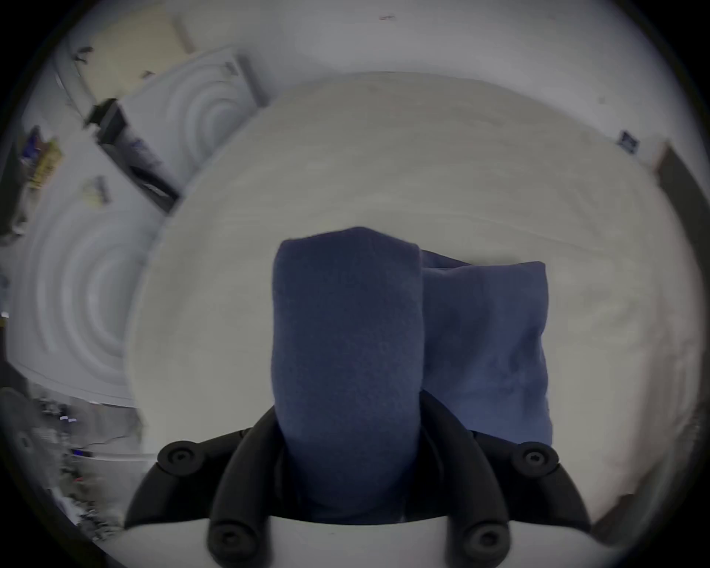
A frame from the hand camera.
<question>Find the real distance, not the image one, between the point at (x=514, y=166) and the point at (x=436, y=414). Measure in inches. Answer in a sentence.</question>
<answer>The segment joining the point at (x=514, y=166) and the point at (x=436, y=414) has a length of 13.1 in.</answer>
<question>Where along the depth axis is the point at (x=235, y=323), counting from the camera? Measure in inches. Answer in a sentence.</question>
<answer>In camera coordinates, the point at (x=235, y=323) has a depth of 8.1 in.</answer>
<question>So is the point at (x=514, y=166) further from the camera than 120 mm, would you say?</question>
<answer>yes</answer>
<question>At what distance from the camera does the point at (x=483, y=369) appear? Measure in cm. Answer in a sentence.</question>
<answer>The distance between the lens and the point at (x=483, y=369) is 13.4 cm.</answer>
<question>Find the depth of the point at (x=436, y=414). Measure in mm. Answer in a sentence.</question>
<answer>The distance between the lens and the point at (x=436, y=414) is 66 mm.</answer>
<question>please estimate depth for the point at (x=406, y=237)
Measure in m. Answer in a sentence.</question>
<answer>Seen from the camera, the point at (x=406, y=237) lies at a depth of 0.202 m.</answer>
